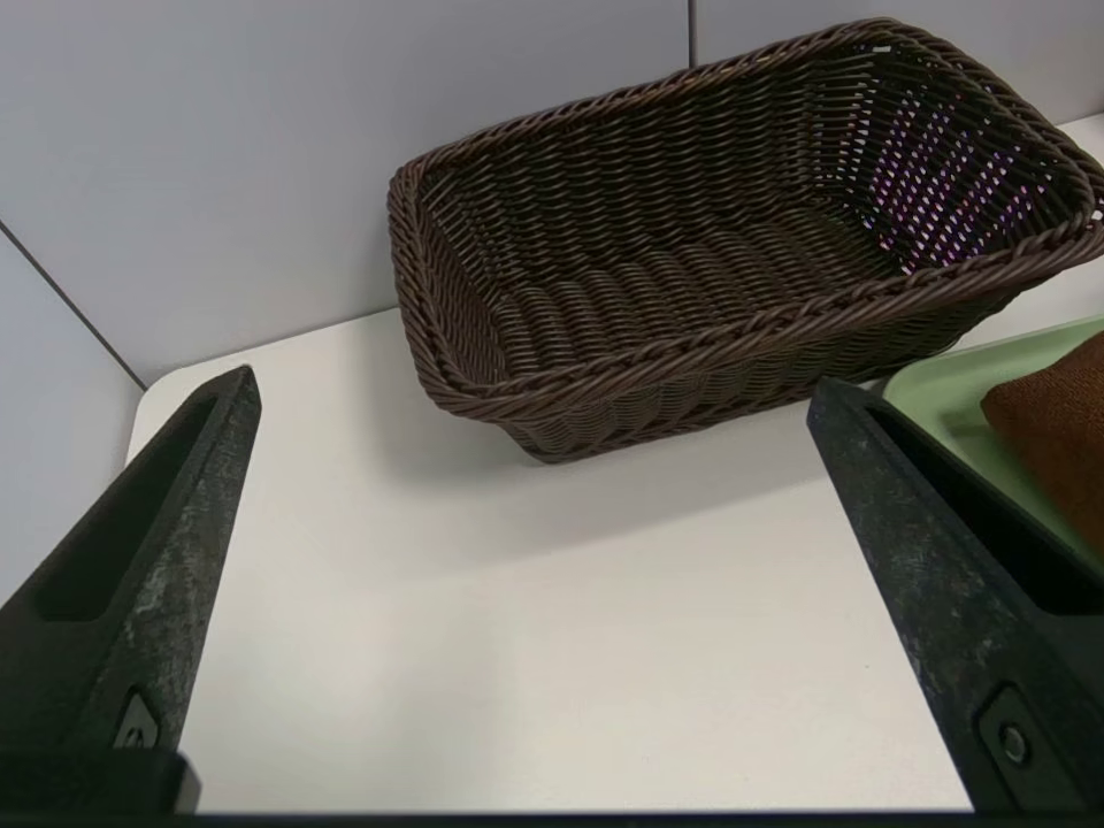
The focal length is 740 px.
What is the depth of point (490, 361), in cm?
41.2
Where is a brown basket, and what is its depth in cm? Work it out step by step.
Position in the image: (718, 334)
Edges: (405, 332), (1070, 139)
Apparent span = sqrt((1070 - 405)^2 + (332 - 139)^2) = 692 px
Real span: about 29.6 cm
Depth = focal length * real span / apparent span = 740 * 29.6 / 692 = 31.7 cm
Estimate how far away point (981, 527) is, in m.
0.09
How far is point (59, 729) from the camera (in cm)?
6.2
